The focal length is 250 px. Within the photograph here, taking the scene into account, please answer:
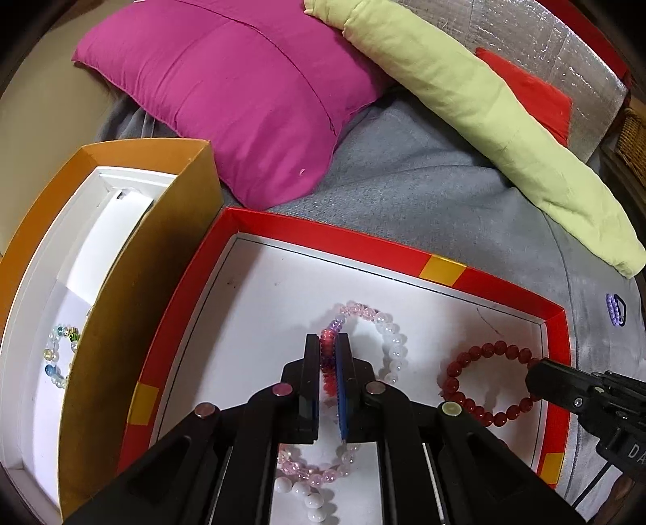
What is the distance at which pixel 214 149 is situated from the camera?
0.509 feet

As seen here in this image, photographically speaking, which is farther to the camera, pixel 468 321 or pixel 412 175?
pixel 412 175

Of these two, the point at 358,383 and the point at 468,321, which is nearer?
the point at 358,383

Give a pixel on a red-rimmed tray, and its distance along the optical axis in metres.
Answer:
(351,238), 0.138 metres

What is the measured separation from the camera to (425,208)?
20.1 cm

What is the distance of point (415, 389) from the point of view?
12.1 cm

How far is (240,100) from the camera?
14.8cm

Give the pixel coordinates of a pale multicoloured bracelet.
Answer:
(56, 355)

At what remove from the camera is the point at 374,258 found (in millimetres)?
145

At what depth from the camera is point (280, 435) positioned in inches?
2.57

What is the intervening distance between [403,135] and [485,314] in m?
0.225

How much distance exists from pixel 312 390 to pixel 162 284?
109 millimetres

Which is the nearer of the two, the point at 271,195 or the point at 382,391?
the point at 382,391

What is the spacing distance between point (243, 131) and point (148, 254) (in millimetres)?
112

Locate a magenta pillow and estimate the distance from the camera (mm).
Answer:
(242, 93), 147 mm

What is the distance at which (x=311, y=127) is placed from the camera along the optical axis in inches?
7.33

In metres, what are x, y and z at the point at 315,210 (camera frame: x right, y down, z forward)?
(-0.005, -0.048, 0.176)

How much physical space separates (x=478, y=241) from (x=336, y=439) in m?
0.196

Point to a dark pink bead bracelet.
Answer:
(328, 363)

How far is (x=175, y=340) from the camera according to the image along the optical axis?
0.380 ft

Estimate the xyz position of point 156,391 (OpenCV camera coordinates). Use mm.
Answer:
(-89, 62, 101)

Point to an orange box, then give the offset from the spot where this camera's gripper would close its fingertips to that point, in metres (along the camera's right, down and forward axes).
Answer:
(161, 250), offset (-0.092, -0.050, -0.010)
